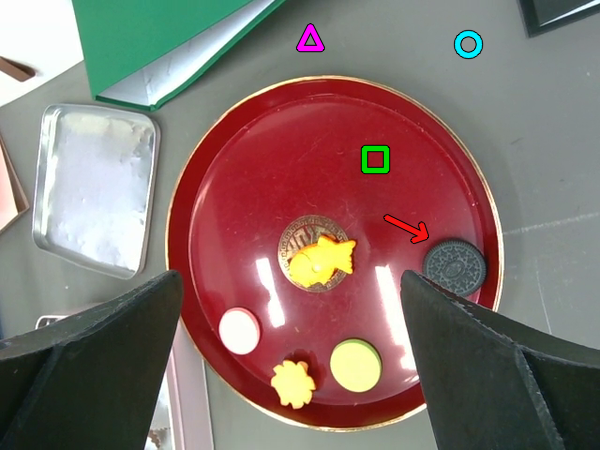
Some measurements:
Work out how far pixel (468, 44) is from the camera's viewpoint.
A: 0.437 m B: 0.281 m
B
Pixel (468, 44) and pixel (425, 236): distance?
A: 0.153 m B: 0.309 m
A
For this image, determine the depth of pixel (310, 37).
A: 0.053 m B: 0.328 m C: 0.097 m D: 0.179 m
B
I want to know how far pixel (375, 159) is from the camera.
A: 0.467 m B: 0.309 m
B
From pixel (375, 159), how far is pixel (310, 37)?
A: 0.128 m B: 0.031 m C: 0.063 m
A
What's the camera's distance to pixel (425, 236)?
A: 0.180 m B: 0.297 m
B
